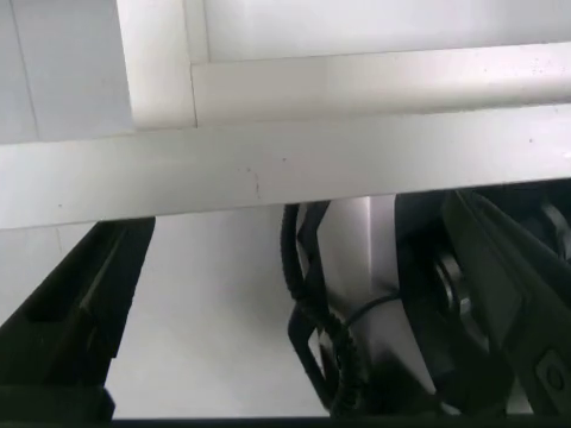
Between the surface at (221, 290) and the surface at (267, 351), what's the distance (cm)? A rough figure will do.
14 cm
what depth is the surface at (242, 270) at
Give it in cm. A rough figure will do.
65 cm
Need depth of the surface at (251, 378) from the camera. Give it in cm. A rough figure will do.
70 cm
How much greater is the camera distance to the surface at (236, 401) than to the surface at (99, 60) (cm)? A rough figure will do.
17 cm
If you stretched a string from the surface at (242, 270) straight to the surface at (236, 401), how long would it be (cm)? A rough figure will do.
27 cm
